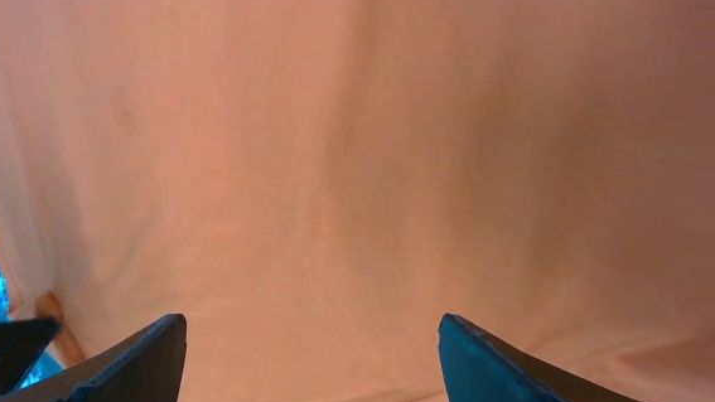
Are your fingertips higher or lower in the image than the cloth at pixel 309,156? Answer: lower
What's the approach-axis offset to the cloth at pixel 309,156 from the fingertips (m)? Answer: 0.095 m
